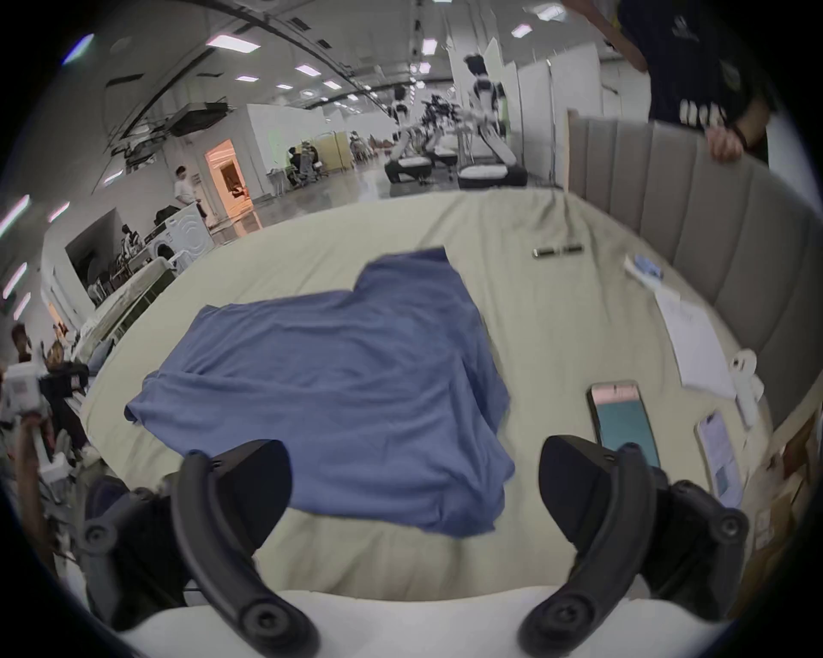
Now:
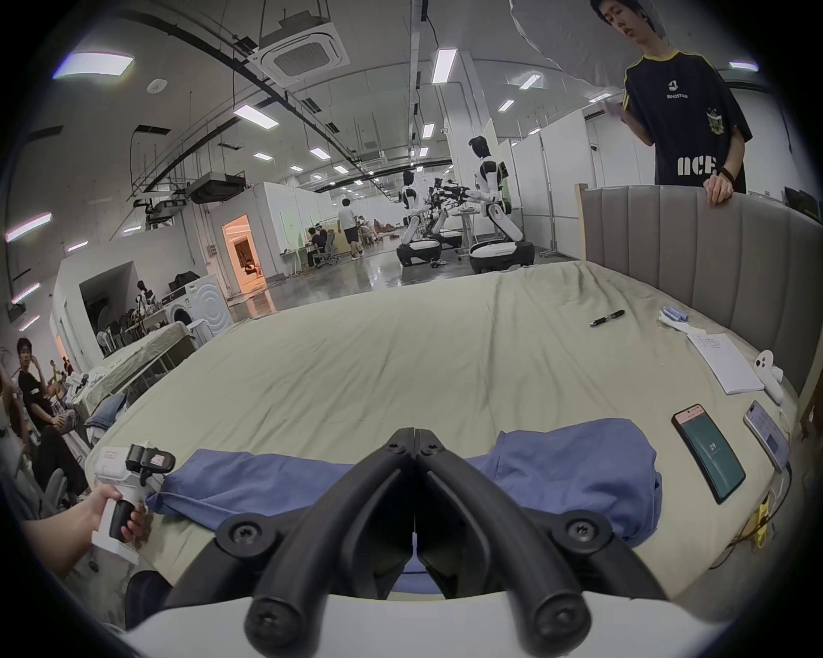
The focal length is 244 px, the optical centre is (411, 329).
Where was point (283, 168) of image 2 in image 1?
[270, 88]
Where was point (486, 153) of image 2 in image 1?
[482, 71]
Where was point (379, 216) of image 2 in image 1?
[376, 132]
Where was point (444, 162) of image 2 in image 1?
[447, 80]
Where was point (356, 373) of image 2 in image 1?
[279, 291]
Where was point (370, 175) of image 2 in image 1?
[367, 90]
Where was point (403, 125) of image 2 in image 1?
[403, 41]
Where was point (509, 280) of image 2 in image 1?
[469, 200]
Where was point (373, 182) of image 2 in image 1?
[369, 97]
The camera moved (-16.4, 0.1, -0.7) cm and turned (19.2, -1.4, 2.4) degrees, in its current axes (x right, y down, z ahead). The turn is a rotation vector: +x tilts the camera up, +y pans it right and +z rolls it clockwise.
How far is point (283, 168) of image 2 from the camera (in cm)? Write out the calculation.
In image 1: (270, 88)
Lens distortion: too large to triangulate
Depth ≈ 644.9 cm
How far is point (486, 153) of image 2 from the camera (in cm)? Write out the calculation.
In image 1: (482, 71)
Lens distortion: too large to triangulate
Depth ≈ 203.2 cm
